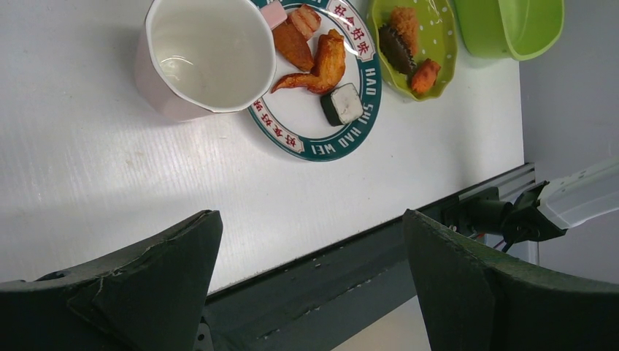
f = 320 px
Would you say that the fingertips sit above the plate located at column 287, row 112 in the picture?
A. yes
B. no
B. no
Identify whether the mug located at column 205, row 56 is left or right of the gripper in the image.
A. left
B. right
A. left
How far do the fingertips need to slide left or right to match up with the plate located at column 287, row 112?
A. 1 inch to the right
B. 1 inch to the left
B. 1 inch to the left
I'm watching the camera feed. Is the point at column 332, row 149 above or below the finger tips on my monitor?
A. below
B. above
B. above
